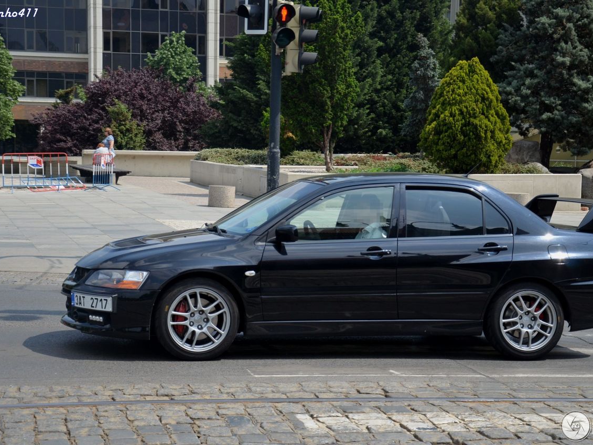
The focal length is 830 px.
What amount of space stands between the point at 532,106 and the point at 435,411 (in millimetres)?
26041

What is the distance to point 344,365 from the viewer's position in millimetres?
6630

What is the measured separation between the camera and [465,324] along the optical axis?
22.7ft

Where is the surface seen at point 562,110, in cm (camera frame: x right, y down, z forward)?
(945, -396, 2935)

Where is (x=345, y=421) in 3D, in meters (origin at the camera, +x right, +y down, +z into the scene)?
(0.29, 1.19, 4.95)

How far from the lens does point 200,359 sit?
21.5ft

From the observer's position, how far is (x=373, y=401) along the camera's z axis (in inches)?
214

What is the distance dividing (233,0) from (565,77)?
1698 inches

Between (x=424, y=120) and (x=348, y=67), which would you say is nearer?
(x=348, y=67)

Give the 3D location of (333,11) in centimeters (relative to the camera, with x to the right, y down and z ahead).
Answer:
(106, -612, 2401)

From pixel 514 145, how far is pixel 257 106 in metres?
13.7

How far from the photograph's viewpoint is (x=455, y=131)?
74.8 feet

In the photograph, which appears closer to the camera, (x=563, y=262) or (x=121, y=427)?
(x=121, y=427)

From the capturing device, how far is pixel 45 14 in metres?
67.1

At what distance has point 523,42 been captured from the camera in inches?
1232

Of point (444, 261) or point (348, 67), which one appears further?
point (348, 67)

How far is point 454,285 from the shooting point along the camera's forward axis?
22.4ft

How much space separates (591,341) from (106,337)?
4.58 m

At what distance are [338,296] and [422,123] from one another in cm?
3225

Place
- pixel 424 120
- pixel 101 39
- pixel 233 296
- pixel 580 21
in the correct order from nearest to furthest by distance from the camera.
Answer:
pixel 233 296
pixel 580 21
pixel 424 120
pixel 101 39

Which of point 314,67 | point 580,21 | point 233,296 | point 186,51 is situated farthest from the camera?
point 186,51

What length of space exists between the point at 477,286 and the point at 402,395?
1.61 metres

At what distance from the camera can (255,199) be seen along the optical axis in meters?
7.90
